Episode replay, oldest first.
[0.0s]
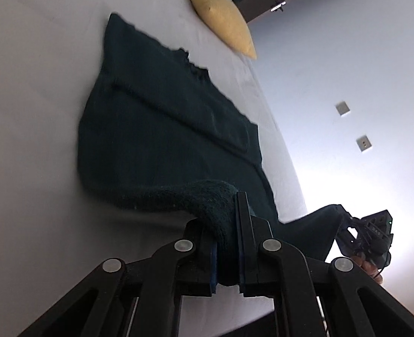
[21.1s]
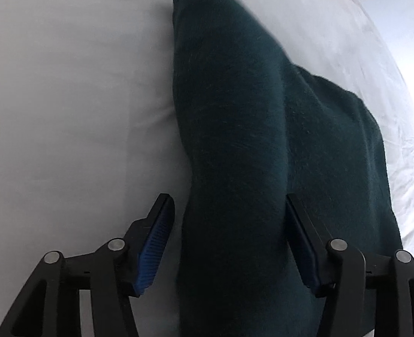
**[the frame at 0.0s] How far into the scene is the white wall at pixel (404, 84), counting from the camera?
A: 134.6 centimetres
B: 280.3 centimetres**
A

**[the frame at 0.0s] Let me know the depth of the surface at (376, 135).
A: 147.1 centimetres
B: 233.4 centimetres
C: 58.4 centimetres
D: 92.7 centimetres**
A

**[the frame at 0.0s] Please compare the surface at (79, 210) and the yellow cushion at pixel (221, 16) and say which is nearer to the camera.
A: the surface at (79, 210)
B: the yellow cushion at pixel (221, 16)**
A

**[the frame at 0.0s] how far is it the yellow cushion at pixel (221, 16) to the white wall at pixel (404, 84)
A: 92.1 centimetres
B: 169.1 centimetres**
B

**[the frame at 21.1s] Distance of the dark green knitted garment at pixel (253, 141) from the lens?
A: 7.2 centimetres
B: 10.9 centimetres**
B

